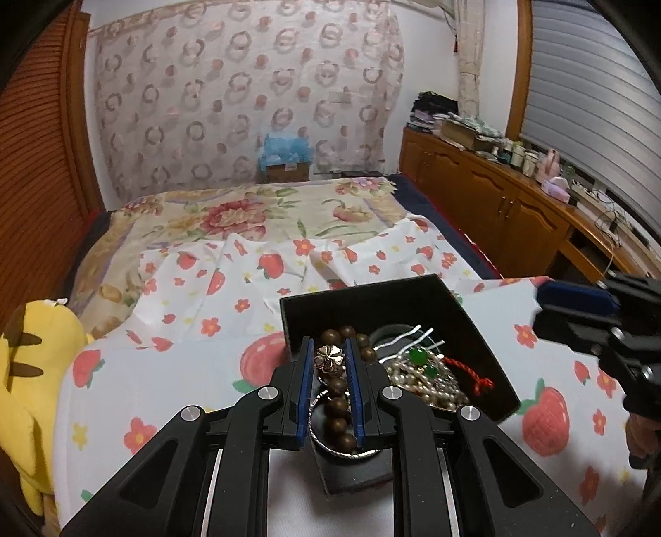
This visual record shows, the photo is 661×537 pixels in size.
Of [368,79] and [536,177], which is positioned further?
[368,79]

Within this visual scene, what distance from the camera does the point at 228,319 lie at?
0.483 m

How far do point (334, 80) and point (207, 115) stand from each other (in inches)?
36.74

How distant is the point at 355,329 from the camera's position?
20.5cm

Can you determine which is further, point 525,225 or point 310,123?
point 310,123

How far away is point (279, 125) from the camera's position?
1572mm

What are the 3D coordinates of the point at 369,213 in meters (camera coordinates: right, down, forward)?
(0.159, -0.272, 0.999)

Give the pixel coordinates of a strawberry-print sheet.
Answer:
(198, 298)

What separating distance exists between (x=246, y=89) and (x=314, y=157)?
0.755 meters

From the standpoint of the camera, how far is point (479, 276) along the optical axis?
2.401 ft

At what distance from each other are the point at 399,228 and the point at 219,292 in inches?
23.86

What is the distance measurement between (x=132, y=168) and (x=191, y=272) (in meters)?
1.530

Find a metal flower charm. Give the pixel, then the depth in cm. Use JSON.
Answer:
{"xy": [329, 359], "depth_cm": 17.3}

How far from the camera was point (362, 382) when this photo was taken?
0.086 meters

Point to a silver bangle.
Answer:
(330, 450)

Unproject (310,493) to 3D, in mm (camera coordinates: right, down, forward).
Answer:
(-13, 137, 122)

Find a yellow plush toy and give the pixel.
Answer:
(33,372)

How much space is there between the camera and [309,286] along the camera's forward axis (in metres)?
0.611

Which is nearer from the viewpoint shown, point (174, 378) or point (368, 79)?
point (174, 378)

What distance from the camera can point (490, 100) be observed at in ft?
4.162

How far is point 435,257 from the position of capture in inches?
28.90

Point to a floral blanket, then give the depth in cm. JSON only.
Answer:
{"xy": [248, 211], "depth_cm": 95.4}

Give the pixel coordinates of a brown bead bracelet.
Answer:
(337, 403)
